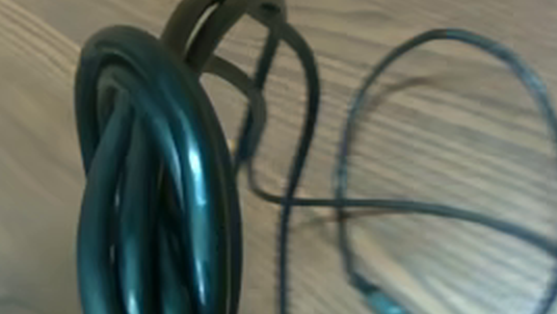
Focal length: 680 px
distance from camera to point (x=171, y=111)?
8.4cm.
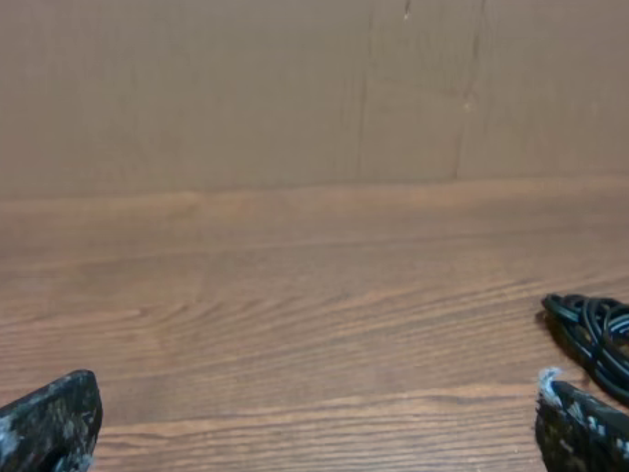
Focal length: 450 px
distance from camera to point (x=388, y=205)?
57.2cm.
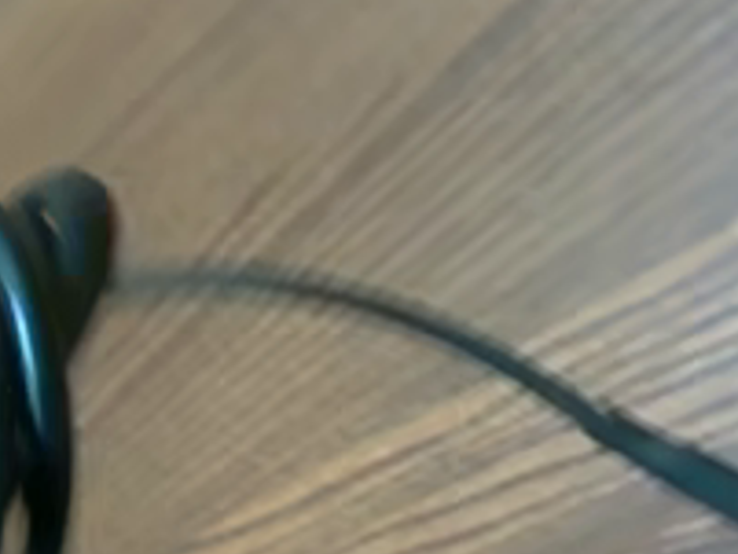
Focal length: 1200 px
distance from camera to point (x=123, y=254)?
52.3cm.
